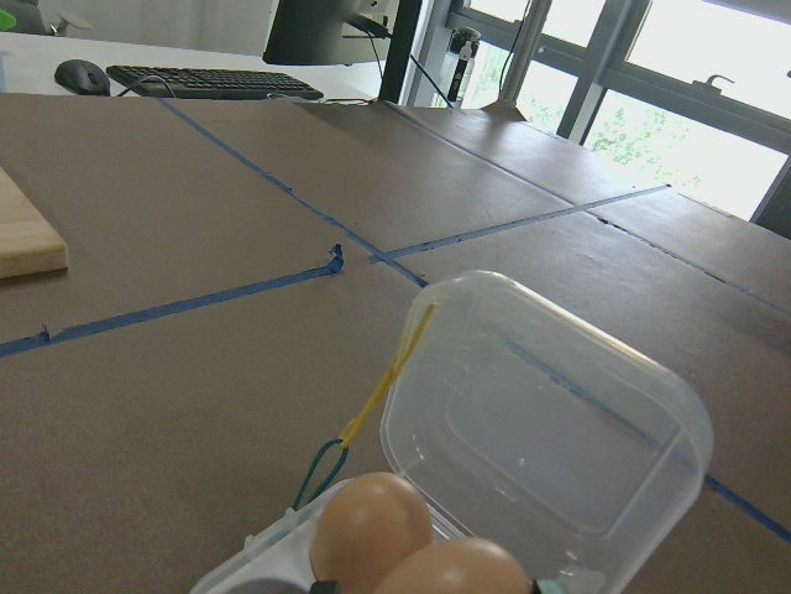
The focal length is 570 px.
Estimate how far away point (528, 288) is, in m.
0.533
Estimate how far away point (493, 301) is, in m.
0.192
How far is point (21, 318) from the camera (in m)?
0.317
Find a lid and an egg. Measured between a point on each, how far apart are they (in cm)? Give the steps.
Lid: pixel (559, 446), depth ≈ 20.8 cm
Egg: pixel (375, 522), depth ≈ 19.1 cm
Difference in the image plane ≈ 6.9 cm
Depth difference = 20.8 - 19.1 = 1.7 cm
Distance = √(difference in the image plane² + depth difference²) = √(6.9² + 1.7²) = 7.1 cm
